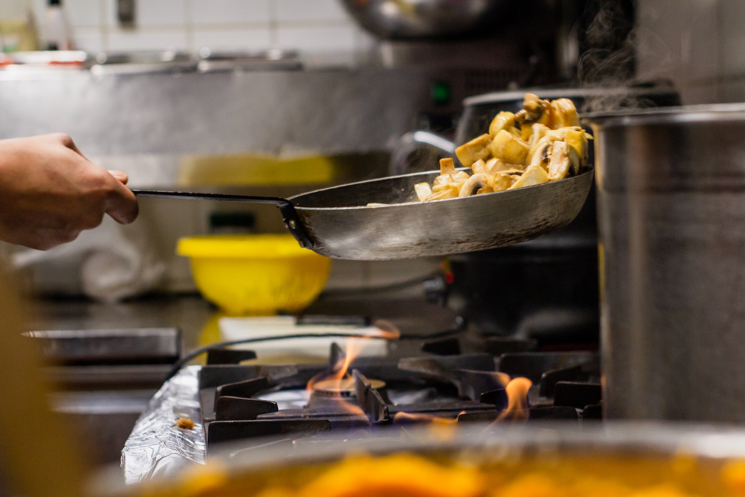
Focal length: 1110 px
* **the large metal pot at (539, 265) width estimate:** 30 centimeters
* **longest side of the yellow plastic bowl:** 24 centimeters
* **the yellow plastic bowl or the large metal pot at (539, 265) farther away:** the yellow plastic bowl
